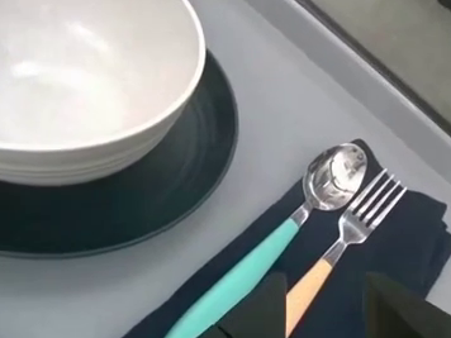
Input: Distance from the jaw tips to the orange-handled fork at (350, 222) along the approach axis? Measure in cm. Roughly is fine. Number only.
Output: 17
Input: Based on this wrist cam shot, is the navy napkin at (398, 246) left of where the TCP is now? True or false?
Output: False.
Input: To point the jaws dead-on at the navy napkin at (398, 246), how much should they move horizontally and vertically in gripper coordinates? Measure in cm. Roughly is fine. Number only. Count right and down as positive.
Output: 7, 6
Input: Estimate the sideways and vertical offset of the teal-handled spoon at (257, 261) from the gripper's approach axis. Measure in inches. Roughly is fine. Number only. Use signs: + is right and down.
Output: -1, 2
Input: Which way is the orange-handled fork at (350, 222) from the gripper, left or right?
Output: right
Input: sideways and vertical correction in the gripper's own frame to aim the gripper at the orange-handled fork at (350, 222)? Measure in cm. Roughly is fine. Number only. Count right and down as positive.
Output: 3, 5
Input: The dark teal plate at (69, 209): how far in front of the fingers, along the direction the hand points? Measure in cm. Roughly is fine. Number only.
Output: 11
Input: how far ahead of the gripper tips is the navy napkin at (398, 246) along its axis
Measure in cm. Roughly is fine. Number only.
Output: 16
